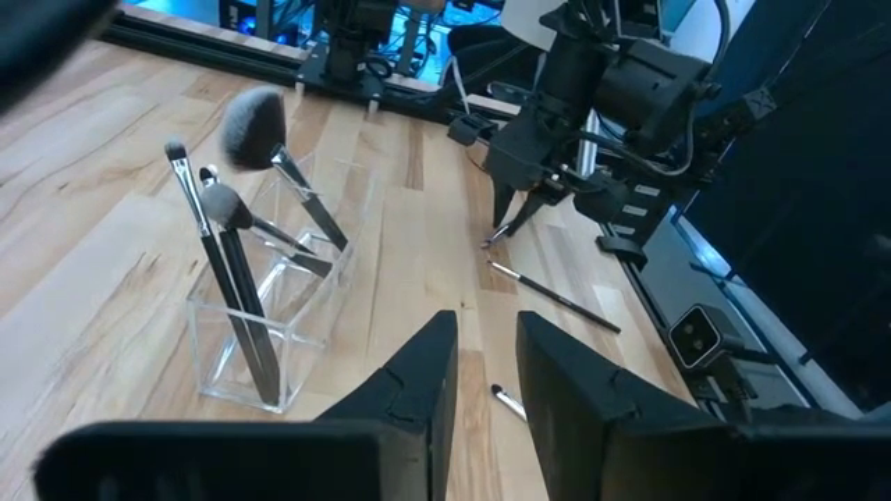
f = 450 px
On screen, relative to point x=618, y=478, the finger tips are higher.
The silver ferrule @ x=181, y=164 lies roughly 8.0 inches from the fingertips.
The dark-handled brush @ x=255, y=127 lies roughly 9.7 inches from the fingertips.
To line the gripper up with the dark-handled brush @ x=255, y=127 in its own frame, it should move 5.3 inches to the left and 1.3 inches up.
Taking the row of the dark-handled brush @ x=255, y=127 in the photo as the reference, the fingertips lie below it.
